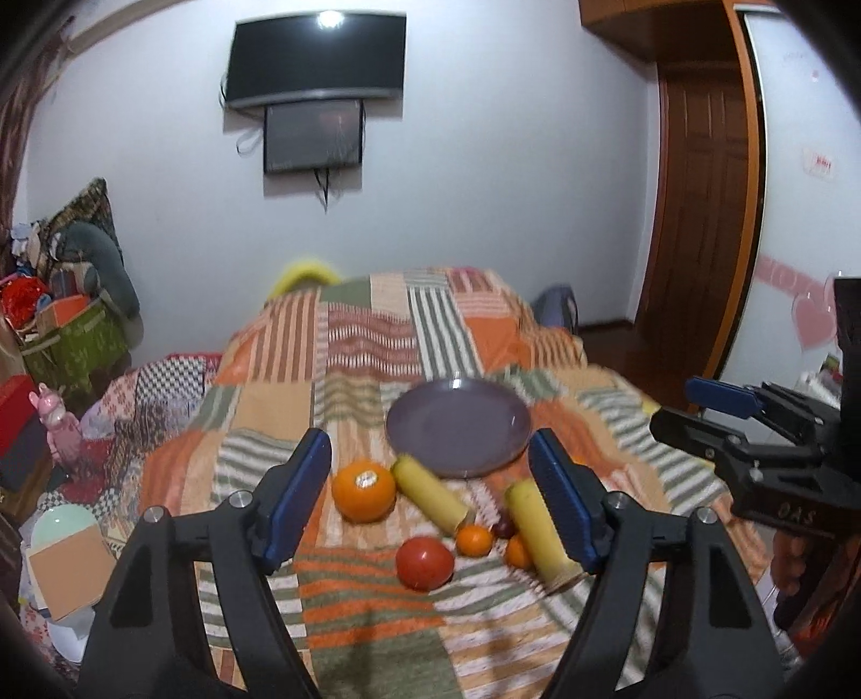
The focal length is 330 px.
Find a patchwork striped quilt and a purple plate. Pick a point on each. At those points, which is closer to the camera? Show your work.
Patchwork striped quilt: at (327, 357), depth ≈ 54.8 cm
Purple plate: at (464, 428), depth ≈ 42.5 cm
Comparison: 42.5 < 54.8
Answer: purple plate
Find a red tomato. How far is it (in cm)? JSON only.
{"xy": [423, 561], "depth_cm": 22.2}
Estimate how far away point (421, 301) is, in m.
0.73
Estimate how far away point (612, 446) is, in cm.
38.4
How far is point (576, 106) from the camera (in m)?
1.32
